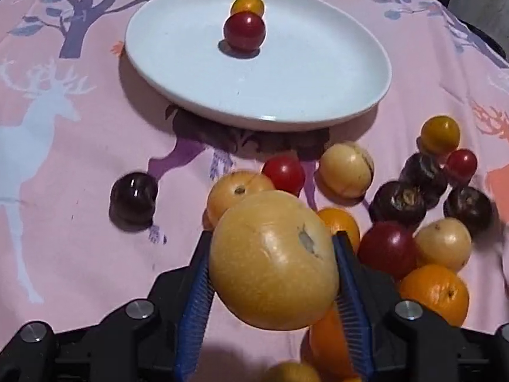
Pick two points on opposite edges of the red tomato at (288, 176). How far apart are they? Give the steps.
Actual size ≈ 2.9 cm
Opposite edges: (272, 157), (301, 191)
Size in the image = √((301 − 272)² + (191 − 157)²) = 45 px
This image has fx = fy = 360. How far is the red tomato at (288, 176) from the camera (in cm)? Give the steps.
Distance = focal length × actual size / size in the image = 360 × 2.9 / 45 = 23.2 cm
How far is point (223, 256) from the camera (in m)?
0.10
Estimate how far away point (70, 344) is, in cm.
6.6
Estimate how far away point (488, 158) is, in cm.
32.9
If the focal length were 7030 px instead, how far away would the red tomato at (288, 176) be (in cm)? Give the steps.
Distance = focal length × actual size / size in the image = 7030 × 2.9 / 45 = 453.0 cm
